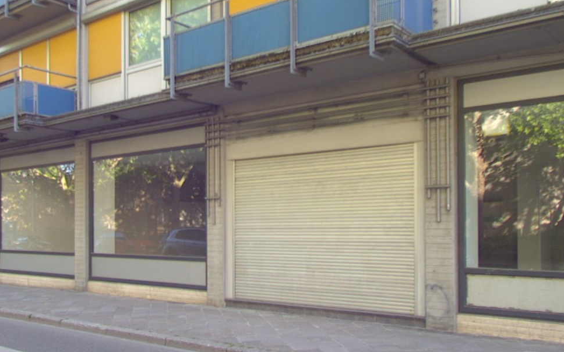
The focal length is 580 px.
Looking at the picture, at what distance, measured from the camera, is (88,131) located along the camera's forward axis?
12.6 metres

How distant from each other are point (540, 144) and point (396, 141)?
5221mm

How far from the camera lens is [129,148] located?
12.0 m

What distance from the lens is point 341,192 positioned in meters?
9.19

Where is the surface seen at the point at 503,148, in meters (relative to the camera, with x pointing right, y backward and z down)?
(4.54, -13.01, -0.53)

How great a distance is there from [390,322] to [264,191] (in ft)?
9.61

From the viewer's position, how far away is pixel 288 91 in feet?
32.1

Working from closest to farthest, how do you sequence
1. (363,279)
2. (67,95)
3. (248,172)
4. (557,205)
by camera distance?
(363,279) → (248,172) → (67,95) → (557,205)

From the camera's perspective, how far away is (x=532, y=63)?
26.1 feet

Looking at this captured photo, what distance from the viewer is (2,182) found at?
49.3 feet

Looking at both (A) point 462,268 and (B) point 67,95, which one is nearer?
(A) point 462,268

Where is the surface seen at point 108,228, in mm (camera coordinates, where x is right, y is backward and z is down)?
(-4017, -13027, 1167)

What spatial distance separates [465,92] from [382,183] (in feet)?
5.35

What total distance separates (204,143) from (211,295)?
2737 millimetres

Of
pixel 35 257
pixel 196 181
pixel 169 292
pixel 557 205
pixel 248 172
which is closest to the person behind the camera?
pixel 248 172

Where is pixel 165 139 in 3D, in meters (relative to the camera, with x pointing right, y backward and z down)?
(-2.32, -11.42, -0.72)

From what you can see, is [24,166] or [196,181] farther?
[196,181]

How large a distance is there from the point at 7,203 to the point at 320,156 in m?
9.90

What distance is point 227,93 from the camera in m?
9.59

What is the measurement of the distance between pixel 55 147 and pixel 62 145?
20 centimetres

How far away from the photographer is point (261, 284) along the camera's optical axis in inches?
391

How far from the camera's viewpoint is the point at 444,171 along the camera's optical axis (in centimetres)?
833

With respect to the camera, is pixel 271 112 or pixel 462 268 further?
pixel 271 112
